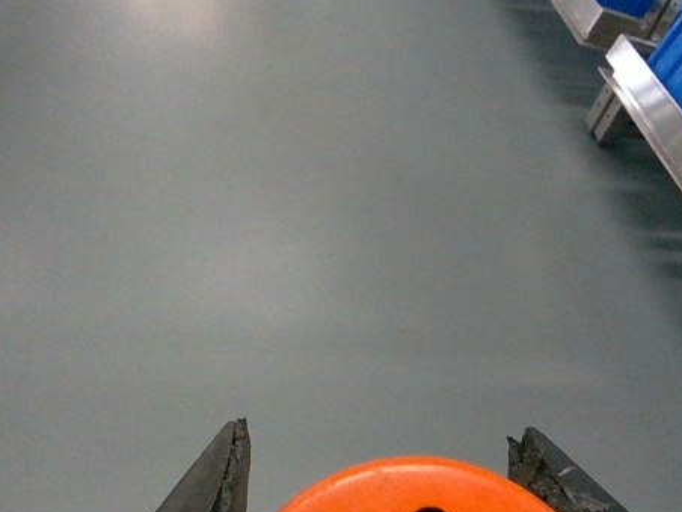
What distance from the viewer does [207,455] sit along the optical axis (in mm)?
86

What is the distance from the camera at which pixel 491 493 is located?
76mm

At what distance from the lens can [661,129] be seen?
4.802 feet

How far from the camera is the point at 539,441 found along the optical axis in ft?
0.316

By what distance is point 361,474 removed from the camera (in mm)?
69

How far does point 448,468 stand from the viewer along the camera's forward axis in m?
0.069

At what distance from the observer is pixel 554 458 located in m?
0.085
